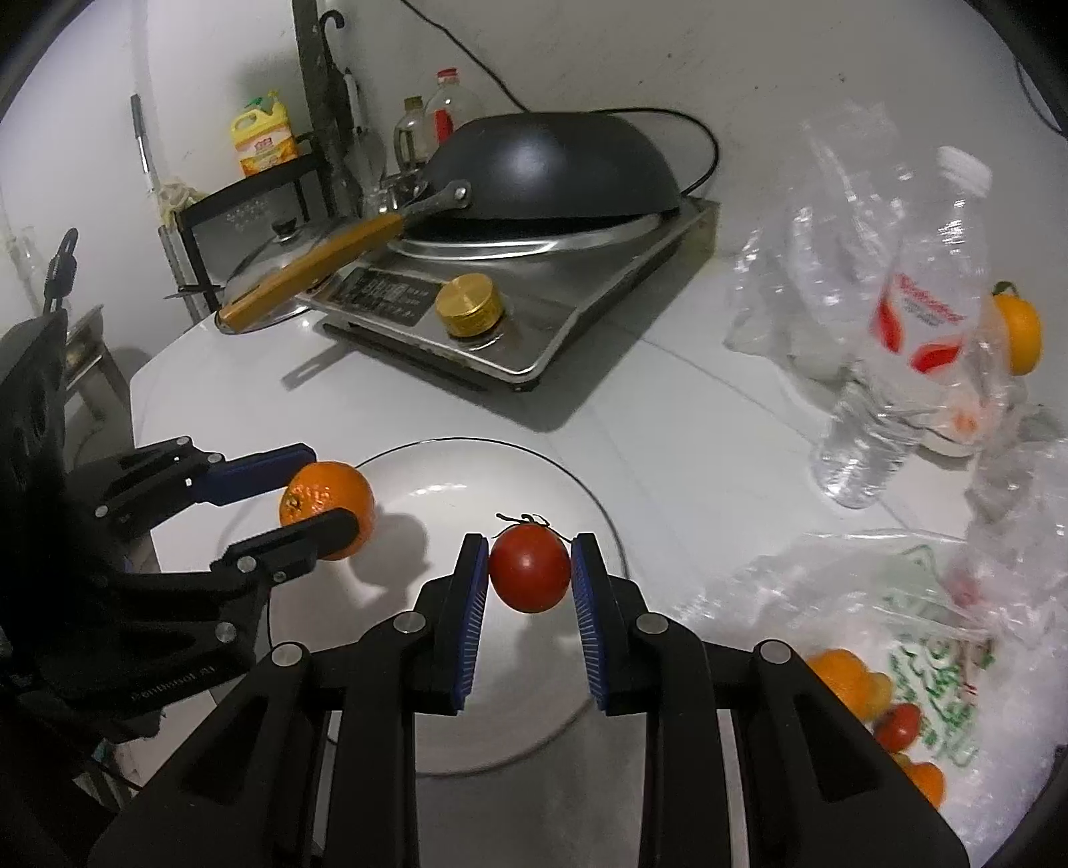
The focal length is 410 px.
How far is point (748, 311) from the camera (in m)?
0.301
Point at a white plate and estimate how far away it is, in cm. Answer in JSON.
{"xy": [439, 493], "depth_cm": 23.0}
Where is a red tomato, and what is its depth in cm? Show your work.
Pixel: (528, 559)
Endpoints: (510, 528), (549, 608)
Span in the image = sqrt((549 - 510)^2 + (608 - 528)^2) = 89 px
Physical span: about 2.7 cm
Distance from the camera = focal length * physical span / span in the image = 410 * 2.7 / 89 = 12.4 cm
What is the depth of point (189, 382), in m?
0.387
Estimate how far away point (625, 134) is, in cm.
32.3
